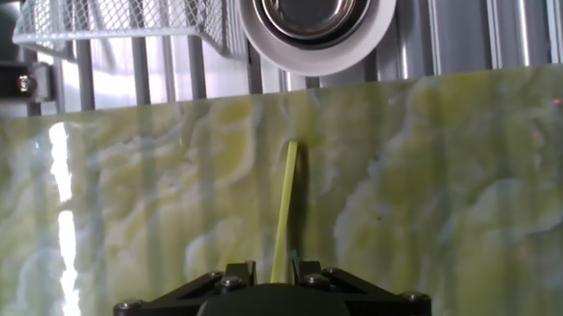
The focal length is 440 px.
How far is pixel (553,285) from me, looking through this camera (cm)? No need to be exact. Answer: About 29 centimeters from the camera.
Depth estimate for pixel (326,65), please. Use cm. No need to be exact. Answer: It's 28 centimeters away.
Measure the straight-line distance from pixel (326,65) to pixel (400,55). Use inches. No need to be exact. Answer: Just about 2 inches.
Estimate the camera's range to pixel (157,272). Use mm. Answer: About 303 millimeters.
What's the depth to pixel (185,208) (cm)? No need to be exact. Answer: Roughly 30 centimeters.
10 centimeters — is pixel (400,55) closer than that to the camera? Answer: No
